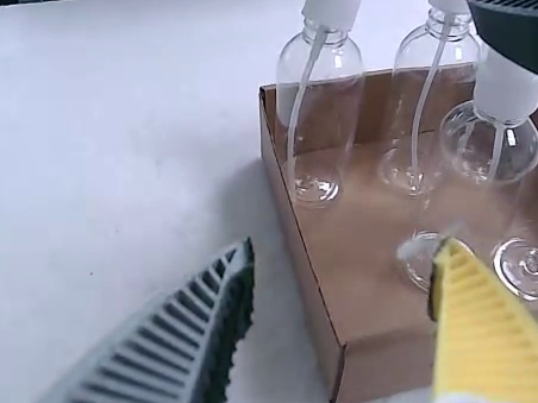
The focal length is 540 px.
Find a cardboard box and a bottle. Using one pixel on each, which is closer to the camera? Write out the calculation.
Cardboard box: at (357, 360), depth: about 20.4 cm
Bottle: at (320, 67), depth: about 25.0 cm
Depths: 20.4 < 25.0
Closer to the camera: cardboard box
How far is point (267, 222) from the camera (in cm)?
30.6
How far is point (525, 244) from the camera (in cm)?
28.0
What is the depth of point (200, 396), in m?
0.08
